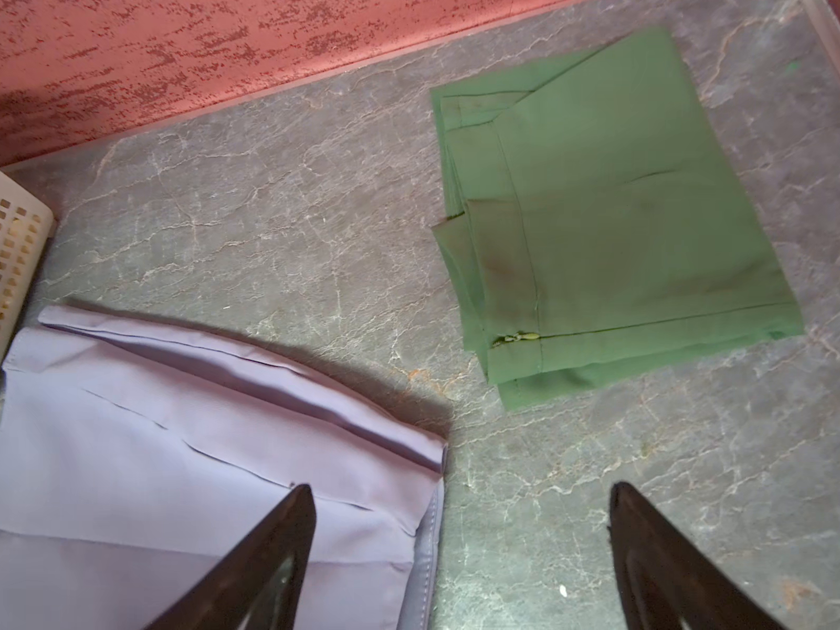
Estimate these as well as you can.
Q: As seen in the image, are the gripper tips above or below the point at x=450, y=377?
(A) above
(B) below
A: (B)
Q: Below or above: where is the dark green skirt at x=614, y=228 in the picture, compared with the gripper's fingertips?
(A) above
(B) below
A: (A)
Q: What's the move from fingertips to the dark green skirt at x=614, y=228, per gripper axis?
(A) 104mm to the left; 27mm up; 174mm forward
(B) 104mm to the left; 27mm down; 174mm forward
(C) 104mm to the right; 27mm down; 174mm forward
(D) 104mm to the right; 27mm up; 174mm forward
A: (D)
